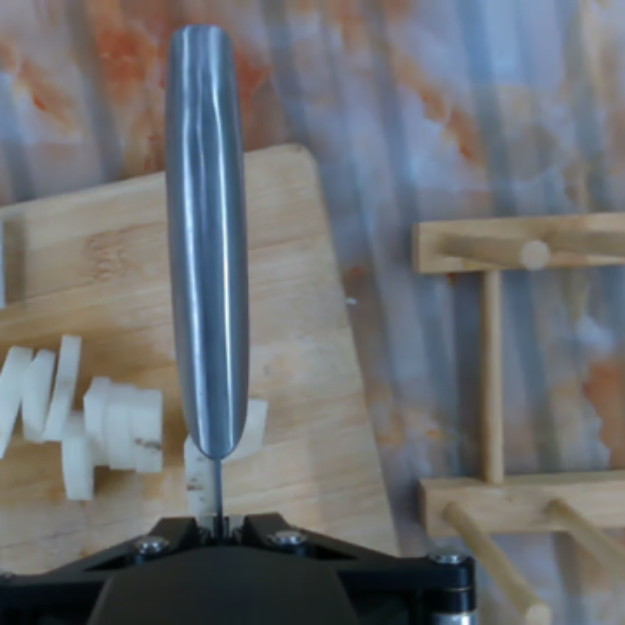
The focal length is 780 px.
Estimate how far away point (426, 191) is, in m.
0.338
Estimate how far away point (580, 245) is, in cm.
30.0
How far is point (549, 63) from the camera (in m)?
0.332
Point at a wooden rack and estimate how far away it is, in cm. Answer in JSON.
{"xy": [577, 504], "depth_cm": 33.7}
